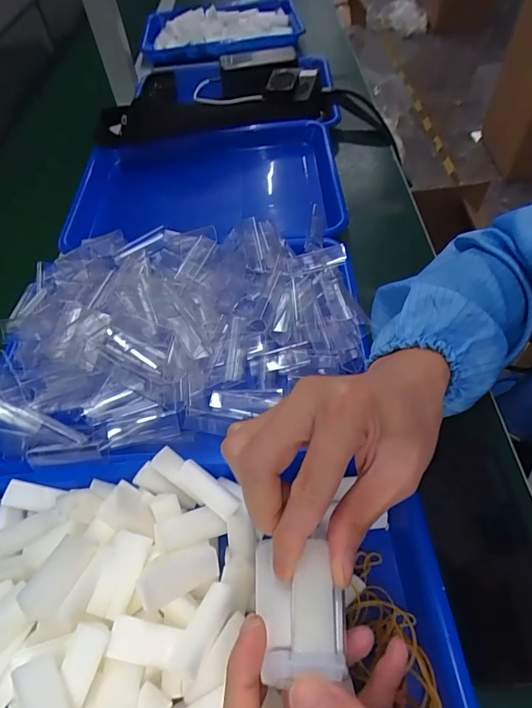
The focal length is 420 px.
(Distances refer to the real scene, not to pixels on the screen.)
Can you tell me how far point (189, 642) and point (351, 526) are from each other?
114 mm

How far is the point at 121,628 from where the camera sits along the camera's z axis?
0.737ft

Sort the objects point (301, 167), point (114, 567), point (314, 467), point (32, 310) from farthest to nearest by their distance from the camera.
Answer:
point (301, 167) → point (32, 310) → point (114, 567) → point (314, 467)

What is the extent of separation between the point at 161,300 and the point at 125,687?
0.262m

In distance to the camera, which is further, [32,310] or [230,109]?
[230,109]

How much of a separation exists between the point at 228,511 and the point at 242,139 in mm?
532

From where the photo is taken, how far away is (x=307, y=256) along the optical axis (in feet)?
1.266

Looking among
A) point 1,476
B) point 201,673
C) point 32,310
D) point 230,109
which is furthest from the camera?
point 230,109

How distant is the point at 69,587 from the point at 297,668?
0.139 metres

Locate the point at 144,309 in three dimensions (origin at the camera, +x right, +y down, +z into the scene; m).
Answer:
(-0.105, -0.038, 0.360)

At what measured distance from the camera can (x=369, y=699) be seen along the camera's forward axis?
0.204 meters

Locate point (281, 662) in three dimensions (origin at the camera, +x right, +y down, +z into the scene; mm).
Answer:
(6, 128, 172)

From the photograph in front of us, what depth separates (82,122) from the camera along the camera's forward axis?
108.1cm

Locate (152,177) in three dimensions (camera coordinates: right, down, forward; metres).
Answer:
(-0.166, -0.258, 0.611)

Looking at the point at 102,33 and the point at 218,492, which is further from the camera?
the point at 102,33

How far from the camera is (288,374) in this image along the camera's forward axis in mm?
366

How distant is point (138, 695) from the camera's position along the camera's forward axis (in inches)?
8.38

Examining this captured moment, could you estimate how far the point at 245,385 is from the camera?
1.177ft

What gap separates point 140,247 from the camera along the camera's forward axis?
1.334ft

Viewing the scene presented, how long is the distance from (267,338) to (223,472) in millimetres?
116

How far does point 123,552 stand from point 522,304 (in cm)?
34.9

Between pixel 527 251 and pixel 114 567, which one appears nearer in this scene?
pixel 114 567

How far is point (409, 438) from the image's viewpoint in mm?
214
